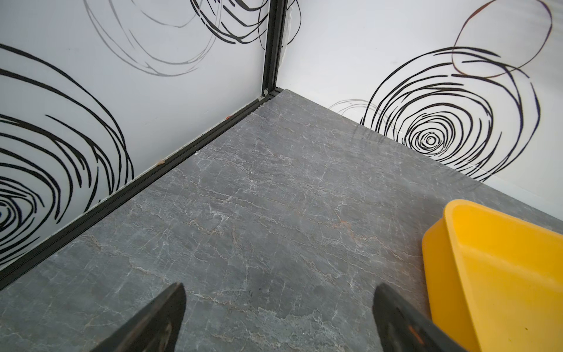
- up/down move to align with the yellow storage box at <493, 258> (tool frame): down: 14.3 cm
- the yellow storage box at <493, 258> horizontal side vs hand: right
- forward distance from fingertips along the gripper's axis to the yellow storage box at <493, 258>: 14.7 cm
